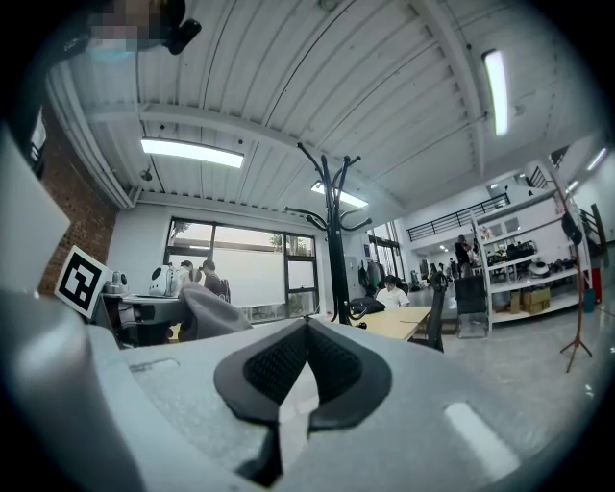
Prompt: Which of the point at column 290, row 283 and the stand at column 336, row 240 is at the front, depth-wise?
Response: Looks like the stand at column 336, row 240.

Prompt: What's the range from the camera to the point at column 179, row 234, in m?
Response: Roughly 2.27 metres from the viewpoint.

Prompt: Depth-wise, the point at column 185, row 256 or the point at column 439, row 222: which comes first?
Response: The point at column 185, row 256 is nearer.

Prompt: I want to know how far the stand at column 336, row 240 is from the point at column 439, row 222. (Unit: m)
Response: Around 5.61 metres, point to point.

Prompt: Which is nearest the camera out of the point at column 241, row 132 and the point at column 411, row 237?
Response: The point at column 241, row 132 is the nearer one.

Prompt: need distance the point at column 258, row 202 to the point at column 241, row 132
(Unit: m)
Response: Somewhere around 1.72 metres.

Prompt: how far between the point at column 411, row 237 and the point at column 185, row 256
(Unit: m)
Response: Best guess: 6.52 metres.

